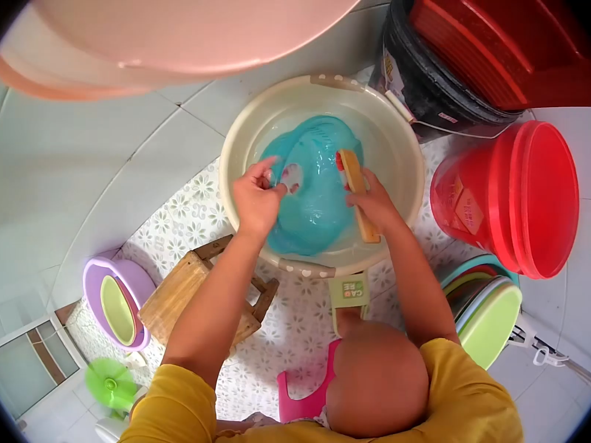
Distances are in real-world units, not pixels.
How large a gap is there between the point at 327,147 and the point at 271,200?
0.283m

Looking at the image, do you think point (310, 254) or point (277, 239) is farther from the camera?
point (310, 254)

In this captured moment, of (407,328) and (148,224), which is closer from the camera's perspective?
(407,328)

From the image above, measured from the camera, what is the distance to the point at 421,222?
1.973 ft

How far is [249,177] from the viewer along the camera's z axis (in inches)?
12.34

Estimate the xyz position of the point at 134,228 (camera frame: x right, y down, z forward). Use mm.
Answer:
(-573, 24, 659)

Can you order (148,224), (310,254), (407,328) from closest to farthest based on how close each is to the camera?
(407,328) < (310,254) < (148,224)

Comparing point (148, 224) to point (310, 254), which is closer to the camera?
point (310, 254)

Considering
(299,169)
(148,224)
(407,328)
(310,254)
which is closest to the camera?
(407,328)

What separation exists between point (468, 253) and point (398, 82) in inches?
22.23

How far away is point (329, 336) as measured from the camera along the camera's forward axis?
649mm

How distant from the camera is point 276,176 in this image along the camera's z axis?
34.8 cm

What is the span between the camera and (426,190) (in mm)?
594

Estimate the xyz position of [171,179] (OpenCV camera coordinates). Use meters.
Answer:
(-0.393, -0.135, 0.636)

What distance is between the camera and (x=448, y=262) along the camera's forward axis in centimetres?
61.2

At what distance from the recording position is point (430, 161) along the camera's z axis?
57.5 cm

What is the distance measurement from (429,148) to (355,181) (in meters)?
0.350

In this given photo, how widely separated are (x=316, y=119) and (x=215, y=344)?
37.8 cm

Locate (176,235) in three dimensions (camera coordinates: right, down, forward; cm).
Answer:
(-38.4, 4.5, 65.8)

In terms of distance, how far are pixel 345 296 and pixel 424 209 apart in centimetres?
34.5

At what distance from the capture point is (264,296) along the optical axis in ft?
1.660

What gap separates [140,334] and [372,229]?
753 millimetres

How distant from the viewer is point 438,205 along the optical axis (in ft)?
1.784
